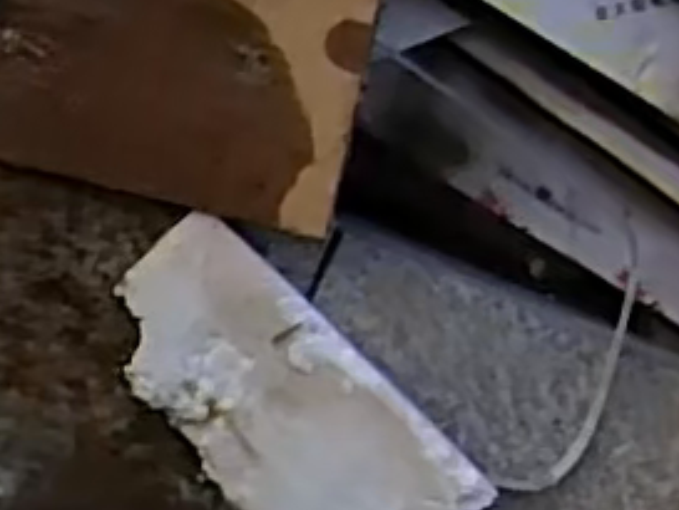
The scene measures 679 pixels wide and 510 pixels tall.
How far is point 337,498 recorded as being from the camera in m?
0.599

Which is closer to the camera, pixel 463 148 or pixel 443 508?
pixel 443 508

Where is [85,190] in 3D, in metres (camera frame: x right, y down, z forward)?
(-0.106, -0.027, 0.585)

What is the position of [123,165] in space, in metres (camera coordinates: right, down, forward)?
(-0.087, -0.036, 0.568)

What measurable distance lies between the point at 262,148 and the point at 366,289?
8.5 centimetres

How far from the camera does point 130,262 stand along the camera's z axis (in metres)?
0.591

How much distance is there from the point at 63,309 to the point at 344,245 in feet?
0.402

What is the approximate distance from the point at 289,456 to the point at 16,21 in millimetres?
212

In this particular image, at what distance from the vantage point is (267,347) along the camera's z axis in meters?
0.586

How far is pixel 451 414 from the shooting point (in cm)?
63.0

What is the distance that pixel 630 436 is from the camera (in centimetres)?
64.7

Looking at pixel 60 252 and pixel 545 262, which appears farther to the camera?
pixel 545 262

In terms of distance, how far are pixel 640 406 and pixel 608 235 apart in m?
0.106

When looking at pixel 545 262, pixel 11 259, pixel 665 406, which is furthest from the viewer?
pixel 545 262

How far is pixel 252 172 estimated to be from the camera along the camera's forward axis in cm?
56.7

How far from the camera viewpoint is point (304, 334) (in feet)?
1.919

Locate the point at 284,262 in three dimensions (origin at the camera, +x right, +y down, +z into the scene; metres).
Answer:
(-0.023, 0.003, 0.603)

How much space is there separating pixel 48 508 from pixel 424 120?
9.82 inches

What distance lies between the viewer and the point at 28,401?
59.9 centimetres

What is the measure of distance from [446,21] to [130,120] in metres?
0.154

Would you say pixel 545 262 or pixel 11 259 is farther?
pixel 545 262

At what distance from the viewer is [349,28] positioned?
561 millimetres

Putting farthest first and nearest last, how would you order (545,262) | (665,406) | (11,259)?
(545,262)
(665,406)
(11,259)
